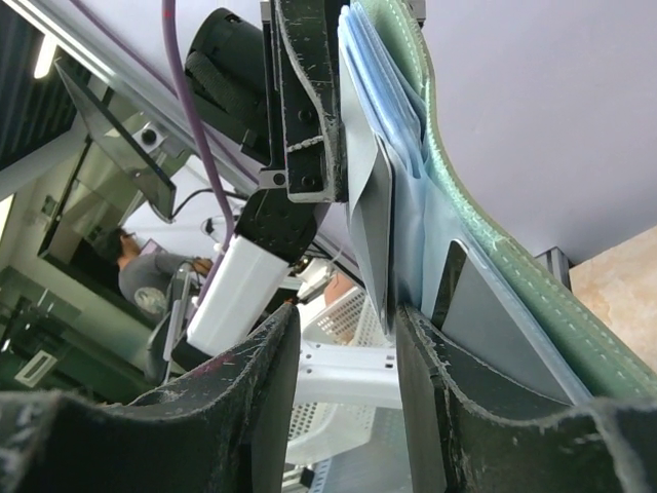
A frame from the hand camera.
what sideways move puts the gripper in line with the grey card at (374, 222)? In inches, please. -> Right: 0.3 inches.
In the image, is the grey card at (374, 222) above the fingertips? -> Yes.
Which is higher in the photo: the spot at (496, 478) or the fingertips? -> The fingertips.
